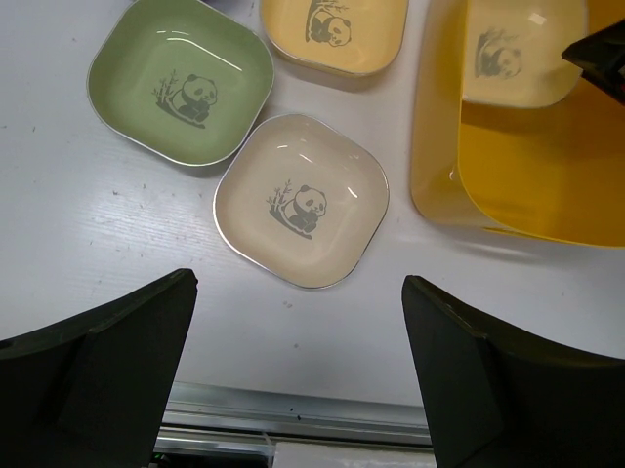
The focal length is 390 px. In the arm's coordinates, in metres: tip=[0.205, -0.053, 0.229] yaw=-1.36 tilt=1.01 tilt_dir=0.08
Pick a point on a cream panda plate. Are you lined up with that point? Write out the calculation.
Cream panda plate: pixel (300, 207)
Spot straight below the gripper: (259, 279)
Offset right in the image ≈ 0.038 m
Offset up in the image ≈ 0.072 m
Image right, in the arm's axes = (cos(yaw), sin(yaw)) = (cos(-1.36), sin(-1.36)) = (0.209, -0.978)
Image up, in the arm's axes = (-sin(yaw), cos(yaw)) = (0.978, 0.209)
Move = offset right × image right + offset up × image up = 0.038 × (0.209, -0.978) + 0.072 × (0.978, 0.209) = (0.078, -0.022) m
Goal = tip + move = (0.205, -0.053) + (0.078, -0.022) = (0.283, -0.075) m
Distance to move = √(0.078² + (-0.022)²) = 0.081 m
Lined up (within 0.02 m)? 0.081 ≥ 0.02, so no
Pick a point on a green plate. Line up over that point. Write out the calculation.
Green plate: pixel (181, 78)
Spot straight below the gripper: (259, 279)
Offset right in the image ≈ -0.080 m
Offset up in the image ≈ 0.192 m
Image right, in the arm's axes = (cos(yaw), sin(yaw)) = (cos(-1.36), sin(-1.36)) = (0.209, -0.978)
Image up, in the arm's axes = (-sin(yaw), cos(yaw)) = (0.978, 0.209)
Move = offset right × image right + offset up × image up = -0.080 × (0.209, -0.978) + 0.192 × (0.978, 0.209) = (0.171, 0.118) m
Goal = tip + move = (0.205, -0.053) + (0.171, 0.118) = (0.376, 0.065) m
Distance to move = √(0.171² + 0.118²) = 0.208 m
Lined up before moving (within 0.02 m)? 0.208 ≥ 0.02, so no
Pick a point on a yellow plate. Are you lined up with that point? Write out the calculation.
Yellow plate: pixel (353, 38)
Spot straight below the gripper: (259, 279)
Offset right in the image ≈ 0.091 m
Offset up in the image ≈ 0.254 m
Image right, in the arm's axes = (cos(yaw), sin(yaw)) = (cos(-1.36), sin(-1.36)) = (0.209, -0.978)
Image up, in the arm's axes = (-sin(yaw), cos(yaw)) = (0.978, 0.209)
Move = offset right × image right + offset up × image up = 0.091 × (0.209, -0.978) + 0.254 × (0.978, 0.209) = (0.267, -0.036) m
Goal = tip + move = (0.205, -0.053) + (0.267, -0.036) = (0.472, -0.089) m
Distance to move = √(0.267² + (-0.036)²) = 0.269 m
Lined up (within 0.02 m)? 0.269 ≥ 0.02, so no
